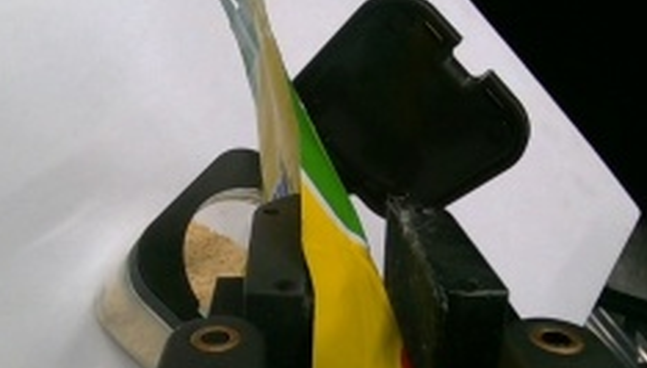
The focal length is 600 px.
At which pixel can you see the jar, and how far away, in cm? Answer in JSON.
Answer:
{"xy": [178, 280], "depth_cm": 20.1}

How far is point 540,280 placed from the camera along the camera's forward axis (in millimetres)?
411

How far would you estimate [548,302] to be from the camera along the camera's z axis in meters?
0.41

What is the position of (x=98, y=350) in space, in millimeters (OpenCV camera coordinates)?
(-99, 73, 253)

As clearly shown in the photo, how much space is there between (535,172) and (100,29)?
31.0 centimetres

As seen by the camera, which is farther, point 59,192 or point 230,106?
point 230,106

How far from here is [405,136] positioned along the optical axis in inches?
8.59

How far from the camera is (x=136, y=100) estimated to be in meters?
0.31

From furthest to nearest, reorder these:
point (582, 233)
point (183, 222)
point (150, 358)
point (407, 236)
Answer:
point (582, 233)
point (150, 358)
point (183, 222)
point (407, 236)

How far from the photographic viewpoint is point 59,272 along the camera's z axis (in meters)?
0.26

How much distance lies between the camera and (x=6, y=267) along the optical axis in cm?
24.8

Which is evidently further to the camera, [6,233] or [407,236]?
[6,233]

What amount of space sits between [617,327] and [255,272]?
1.58 m

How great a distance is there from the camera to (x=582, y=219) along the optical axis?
456 mm

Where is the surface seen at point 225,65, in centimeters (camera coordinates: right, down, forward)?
(-5.6, -6.7, 34.6)

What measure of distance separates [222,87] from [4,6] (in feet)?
0.38

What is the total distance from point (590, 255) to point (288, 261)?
410 millimetres

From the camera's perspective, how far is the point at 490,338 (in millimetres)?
81
